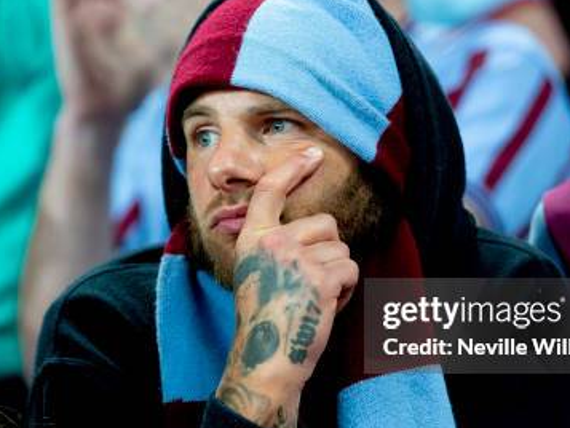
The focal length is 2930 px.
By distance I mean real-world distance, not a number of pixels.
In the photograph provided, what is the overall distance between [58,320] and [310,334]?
2.06ft

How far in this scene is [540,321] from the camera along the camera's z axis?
4.12m

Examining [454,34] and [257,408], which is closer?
[257,408]

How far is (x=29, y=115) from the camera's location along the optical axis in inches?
249

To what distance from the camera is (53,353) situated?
400cm

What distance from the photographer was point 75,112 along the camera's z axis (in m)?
6.25

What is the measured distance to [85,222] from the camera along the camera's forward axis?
624cm

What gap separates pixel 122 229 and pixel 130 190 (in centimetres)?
8

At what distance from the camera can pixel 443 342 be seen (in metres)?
4.00

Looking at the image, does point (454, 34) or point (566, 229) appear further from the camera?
point (454, 34)

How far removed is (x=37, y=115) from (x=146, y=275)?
2152mm

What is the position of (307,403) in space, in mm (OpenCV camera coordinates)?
(30, 253, 3930)

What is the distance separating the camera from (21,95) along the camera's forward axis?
249 inches

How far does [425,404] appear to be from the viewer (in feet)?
12.4

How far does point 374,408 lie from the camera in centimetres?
378

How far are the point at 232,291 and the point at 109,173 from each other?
8.06 feet

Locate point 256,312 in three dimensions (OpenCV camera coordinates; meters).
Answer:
(-0.03, 0.12, 3.56)

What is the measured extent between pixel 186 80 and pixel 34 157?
8.12ft

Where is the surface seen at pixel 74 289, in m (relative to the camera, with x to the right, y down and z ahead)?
(-0.30, 0.11, 4.13)

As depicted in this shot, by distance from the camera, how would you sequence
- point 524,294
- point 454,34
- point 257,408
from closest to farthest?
point 257,408, point 524,294, point 454,34

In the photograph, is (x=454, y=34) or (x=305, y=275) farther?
(x=454, y=34)

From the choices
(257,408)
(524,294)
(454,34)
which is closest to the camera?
(257,408)

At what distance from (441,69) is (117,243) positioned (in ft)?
2.56
